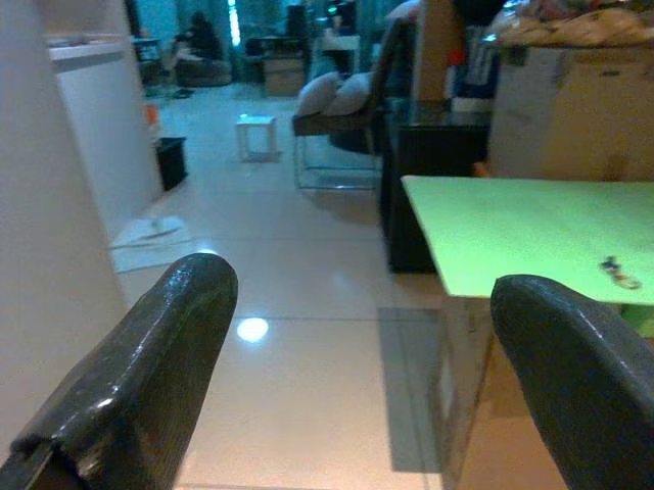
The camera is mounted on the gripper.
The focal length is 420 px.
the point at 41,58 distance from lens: 481mm
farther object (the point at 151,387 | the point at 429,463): the point at 429,463
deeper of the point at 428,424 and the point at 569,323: the point at 428,424
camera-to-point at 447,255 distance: 578mm
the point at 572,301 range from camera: 79mm
